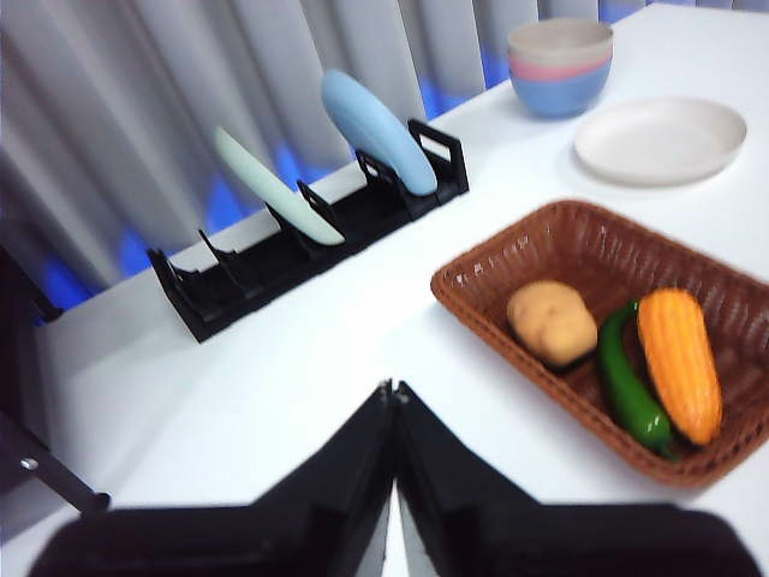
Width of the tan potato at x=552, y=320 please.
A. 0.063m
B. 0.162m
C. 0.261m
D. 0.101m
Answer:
A
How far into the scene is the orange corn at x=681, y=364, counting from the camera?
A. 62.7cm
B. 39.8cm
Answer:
B
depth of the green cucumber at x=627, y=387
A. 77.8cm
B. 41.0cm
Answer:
B
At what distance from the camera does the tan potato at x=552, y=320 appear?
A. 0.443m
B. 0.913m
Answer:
A
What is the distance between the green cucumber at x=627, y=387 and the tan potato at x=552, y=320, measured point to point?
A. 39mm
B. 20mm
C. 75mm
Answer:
C
